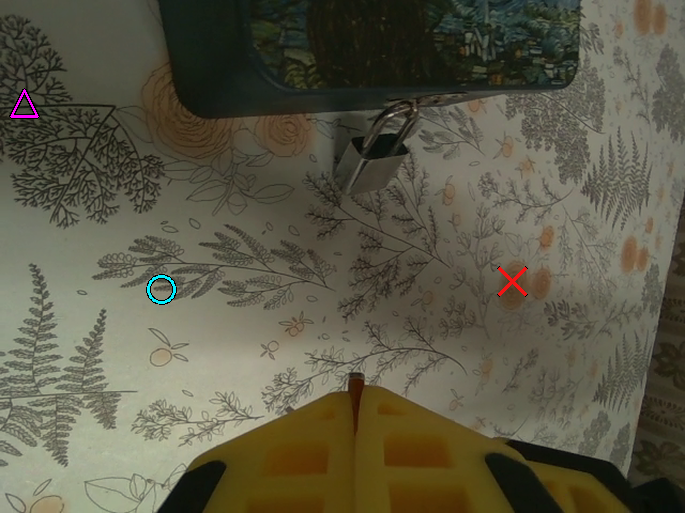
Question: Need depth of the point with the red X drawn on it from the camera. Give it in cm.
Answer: approx. 32.2 centimetres

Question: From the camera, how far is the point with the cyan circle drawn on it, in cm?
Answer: approx. 17.2 centimetres

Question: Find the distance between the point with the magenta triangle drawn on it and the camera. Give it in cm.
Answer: approx. 13.8 centimetres

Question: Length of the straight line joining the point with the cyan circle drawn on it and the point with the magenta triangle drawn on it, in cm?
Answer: approx. 7.9 centimetres

